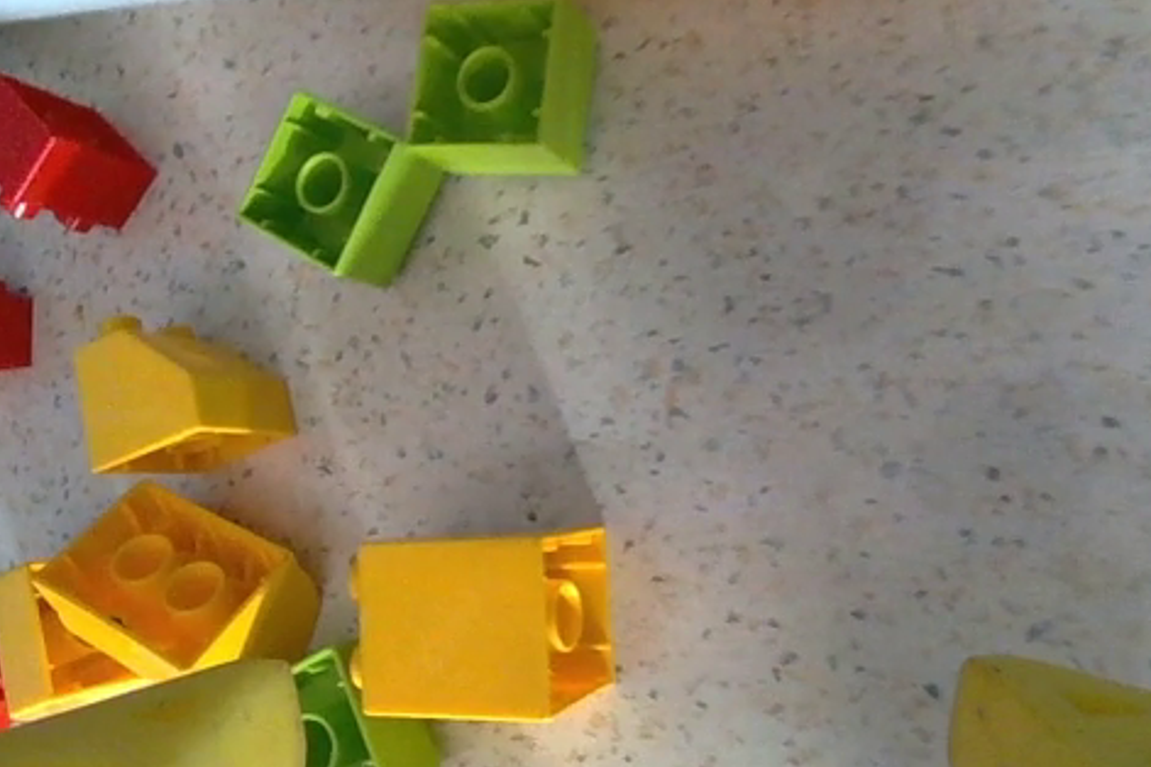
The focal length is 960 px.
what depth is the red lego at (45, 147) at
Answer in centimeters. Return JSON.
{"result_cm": 22.3}

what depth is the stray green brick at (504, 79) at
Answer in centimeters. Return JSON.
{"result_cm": 19.6}

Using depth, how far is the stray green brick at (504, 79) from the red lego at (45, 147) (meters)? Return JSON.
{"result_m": 0.115}

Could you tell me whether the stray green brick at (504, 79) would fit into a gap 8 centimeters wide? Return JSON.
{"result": true}

